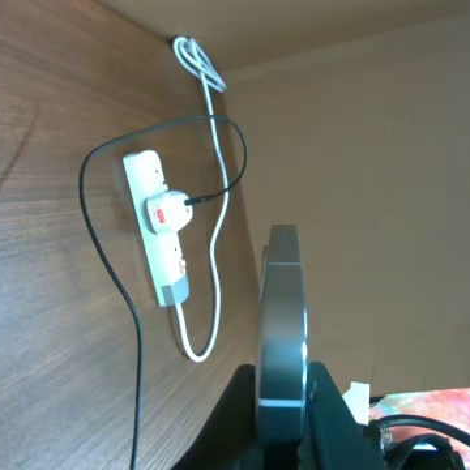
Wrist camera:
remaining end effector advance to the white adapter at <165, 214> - 40 cm
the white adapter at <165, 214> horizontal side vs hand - left
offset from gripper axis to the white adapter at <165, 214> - left by 14 cm; down by 13 cm
